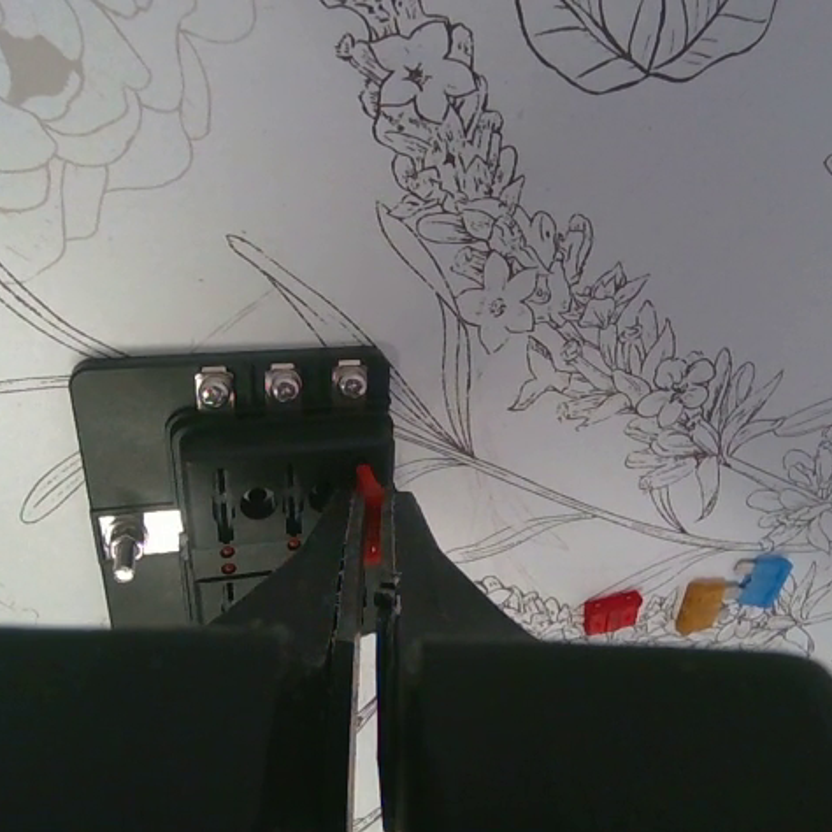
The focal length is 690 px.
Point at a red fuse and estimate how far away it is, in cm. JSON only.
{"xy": [609, 613], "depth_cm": 21.9}
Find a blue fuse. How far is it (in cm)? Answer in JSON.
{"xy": [766, 574], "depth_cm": 22.9}
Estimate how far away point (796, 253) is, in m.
0.179
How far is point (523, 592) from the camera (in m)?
0.210
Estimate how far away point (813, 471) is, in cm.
21.6
